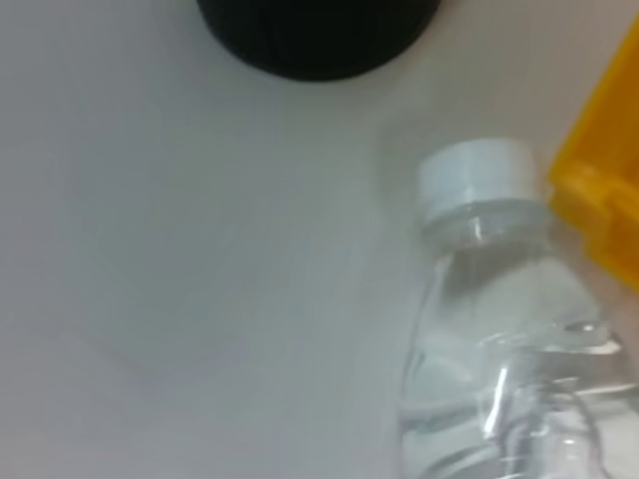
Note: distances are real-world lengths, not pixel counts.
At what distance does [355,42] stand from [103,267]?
0.095m

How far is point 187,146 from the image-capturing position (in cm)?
28.5

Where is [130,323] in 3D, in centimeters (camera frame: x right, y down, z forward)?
(-5.2, 2.3, 27.0)

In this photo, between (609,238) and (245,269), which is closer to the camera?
(609,238)

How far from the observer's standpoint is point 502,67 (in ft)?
0.936

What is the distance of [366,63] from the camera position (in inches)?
11.11

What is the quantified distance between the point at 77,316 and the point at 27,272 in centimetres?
2.0

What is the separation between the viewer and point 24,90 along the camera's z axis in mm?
295

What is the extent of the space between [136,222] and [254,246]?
1.37 inches

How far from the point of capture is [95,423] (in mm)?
263

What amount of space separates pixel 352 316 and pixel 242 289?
32 mm

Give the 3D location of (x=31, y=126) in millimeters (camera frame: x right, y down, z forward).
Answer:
(-85, -34, 291)

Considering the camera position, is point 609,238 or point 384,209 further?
point 384,209

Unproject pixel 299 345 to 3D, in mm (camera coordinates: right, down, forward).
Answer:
(-5, 29, 264)

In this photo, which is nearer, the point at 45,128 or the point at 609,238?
the point at 609,238

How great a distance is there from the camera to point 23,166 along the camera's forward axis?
287mm

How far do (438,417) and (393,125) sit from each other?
0.099m

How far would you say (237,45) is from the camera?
284mm

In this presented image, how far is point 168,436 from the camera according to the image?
0.260 meters

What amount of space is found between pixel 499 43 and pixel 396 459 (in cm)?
12.6

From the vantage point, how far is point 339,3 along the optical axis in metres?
0.251
